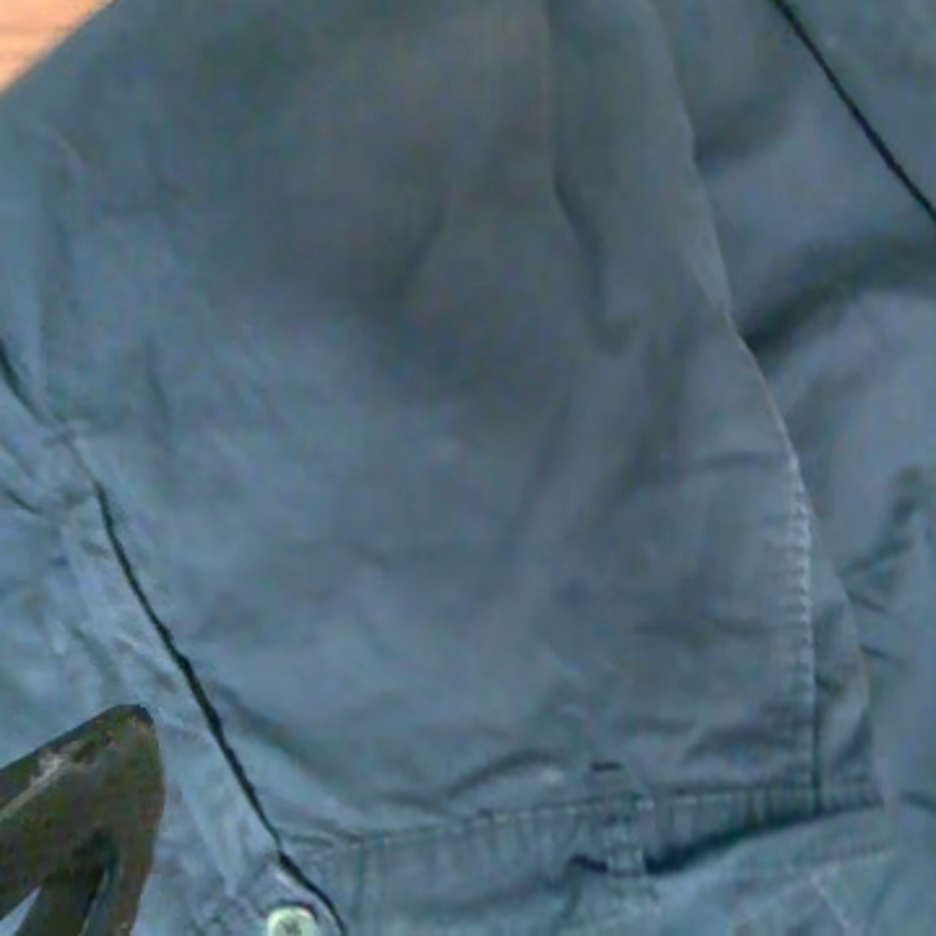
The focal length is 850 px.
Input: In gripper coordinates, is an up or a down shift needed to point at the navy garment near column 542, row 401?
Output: down
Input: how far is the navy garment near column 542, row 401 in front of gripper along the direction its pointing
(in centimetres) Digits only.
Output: 21.3
